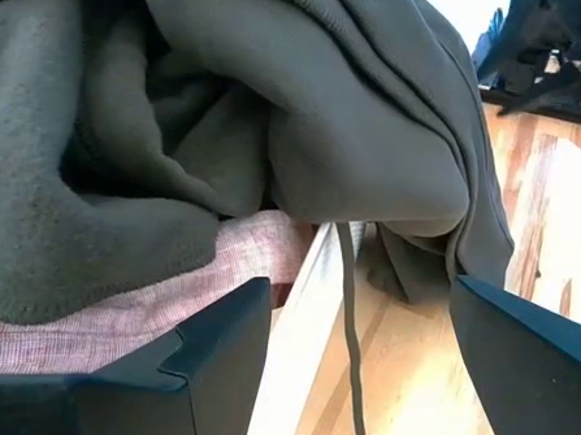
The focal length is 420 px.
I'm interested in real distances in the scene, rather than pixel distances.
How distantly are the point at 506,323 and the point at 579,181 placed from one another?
21.37 inches

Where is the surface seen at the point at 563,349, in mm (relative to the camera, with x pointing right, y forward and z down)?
(42, 62, 21)

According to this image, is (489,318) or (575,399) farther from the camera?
(489,318)

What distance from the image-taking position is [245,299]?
0.090 metres

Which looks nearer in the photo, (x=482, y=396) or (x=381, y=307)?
(x=482, y=396)

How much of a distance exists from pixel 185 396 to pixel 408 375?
349 millimetres

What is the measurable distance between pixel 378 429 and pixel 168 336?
32.0cm

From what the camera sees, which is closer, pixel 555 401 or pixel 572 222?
pixel 555 401

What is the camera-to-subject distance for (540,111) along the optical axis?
60.5 centimetres

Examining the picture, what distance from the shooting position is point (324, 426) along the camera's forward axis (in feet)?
1.126

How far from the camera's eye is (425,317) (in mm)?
403

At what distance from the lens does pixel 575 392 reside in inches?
2.26

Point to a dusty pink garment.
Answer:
(91, 329)

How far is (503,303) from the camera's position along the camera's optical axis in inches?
3.22

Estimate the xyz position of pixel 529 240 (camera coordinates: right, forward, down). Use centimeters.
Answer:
(26.6, 45.1, 2.6)

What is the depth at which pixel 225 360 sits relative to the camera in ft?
0.241

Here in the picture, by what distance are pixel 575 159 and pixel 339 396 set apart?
0.444 meters

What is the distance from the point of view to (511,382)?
0.244ft
